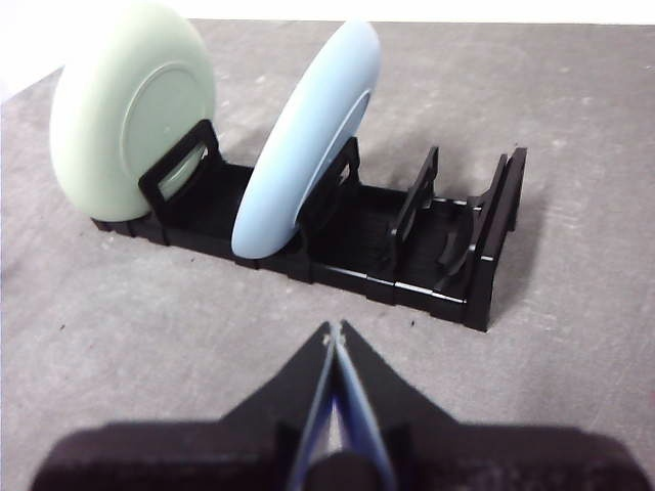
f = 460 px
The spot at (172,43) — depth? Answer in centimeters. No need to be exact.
38 cm.
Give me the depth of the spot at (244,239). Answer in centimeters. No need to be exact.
31 cm.
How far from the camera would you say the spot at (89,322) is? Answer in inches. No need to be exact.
16 in.
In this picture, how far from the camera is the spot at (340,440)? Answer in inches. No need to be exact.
12 in.
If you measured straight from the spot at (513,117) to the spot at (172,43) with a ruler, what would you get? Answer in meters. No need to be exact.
0.35 m.
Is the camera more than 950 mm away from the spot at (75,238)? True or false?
False.
